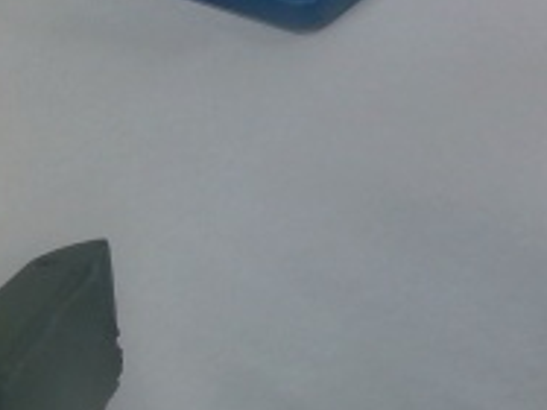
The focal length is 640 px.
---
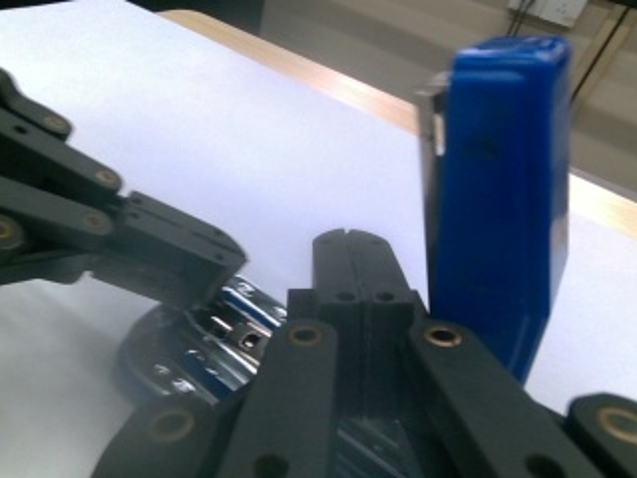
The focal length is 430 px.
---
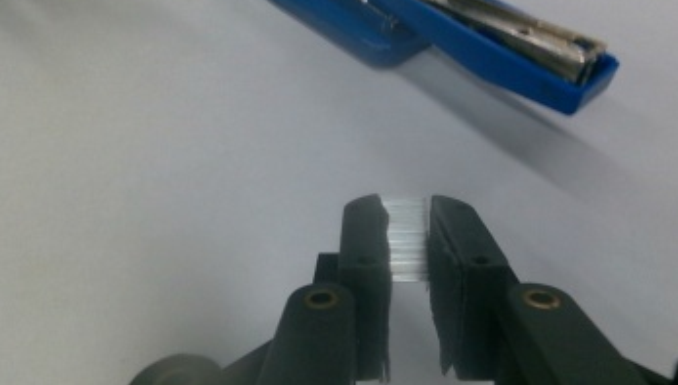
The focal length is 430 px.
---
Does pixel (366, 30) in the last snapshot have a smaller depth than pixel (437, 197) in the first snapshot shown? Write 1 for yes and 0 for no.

0

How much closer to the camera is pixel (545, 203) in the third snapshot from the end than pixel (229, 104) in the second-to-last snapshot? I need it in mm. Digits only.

144

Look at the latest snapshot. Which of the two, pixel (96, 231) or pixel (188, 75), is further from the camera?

pixel (188, 75)

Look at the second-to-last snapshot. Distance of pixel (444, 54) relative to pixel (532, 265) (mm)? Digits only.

1378

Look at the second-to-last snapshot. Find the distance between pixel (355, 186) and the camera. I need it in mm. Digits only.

258

